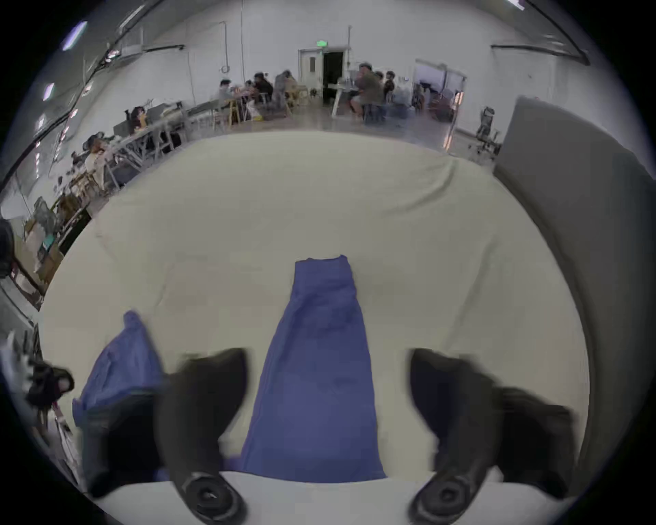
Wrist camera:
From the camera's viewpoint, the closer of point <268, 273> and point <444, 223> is point <268, 273>.
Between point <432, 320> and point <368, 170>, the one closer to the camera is point <432, 320>.
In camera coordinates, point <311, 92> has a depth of 442 centimeters.
